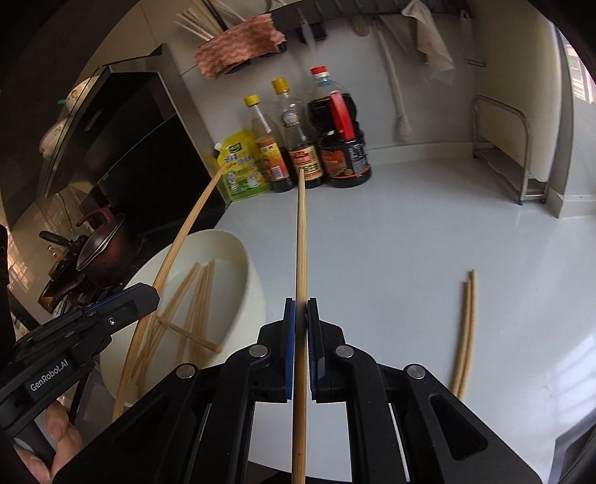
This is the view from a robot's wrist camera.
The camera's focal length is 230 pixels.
Identify the one closer to the camera: pixel column 400, row 215 or the glossy white countertop near column 428, row 231.
the glossy white countertop near column 428, row 231
How far would I have to move to get from pixel column 379, row 200 to pixel column 363, row 161 in a straight line? [metres]
approximately 0.097 metres
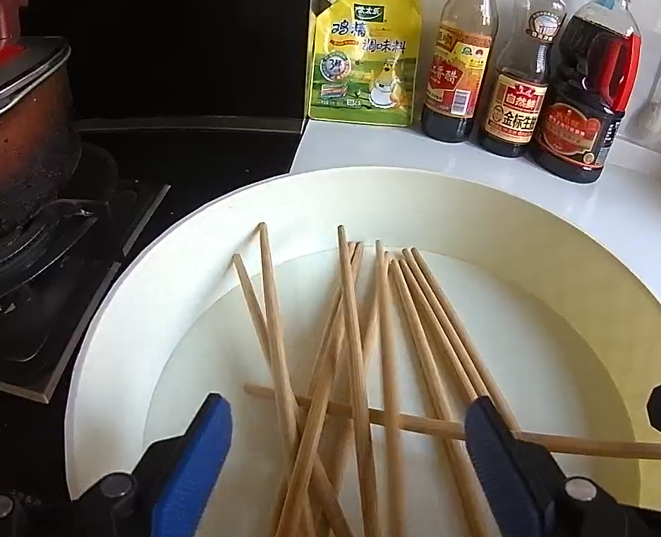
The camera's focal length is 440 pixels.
Identify the one closer to the camera: pixel column 457, row 382 or pixel column 279, row 95.
pixel column 457, row 382
How far would I have to move to get from pixel column 457, row 382 to the chopsticks near column 386, row 383 in a straight line? [metres]
approximately 0.040 metres
